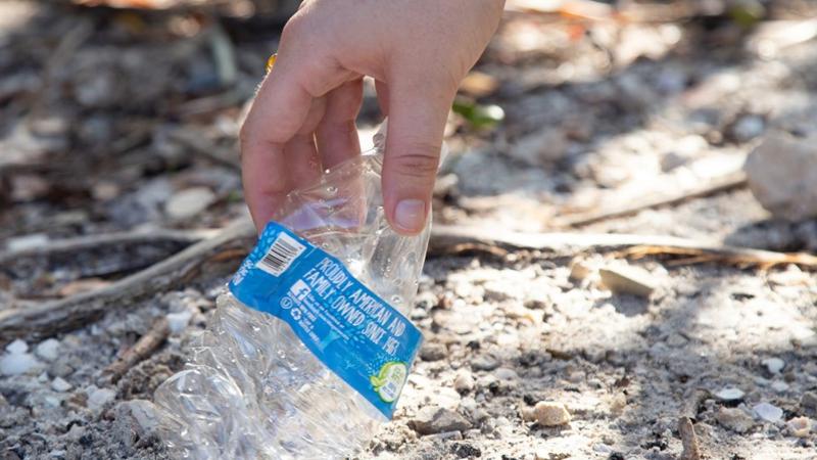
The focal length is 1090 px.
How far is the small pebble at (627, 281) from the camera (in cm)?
244.5
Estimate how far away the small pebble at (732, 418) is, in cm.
200.0
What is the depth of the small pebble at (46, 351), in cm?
234.3
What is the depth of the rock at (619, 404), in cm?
204.9
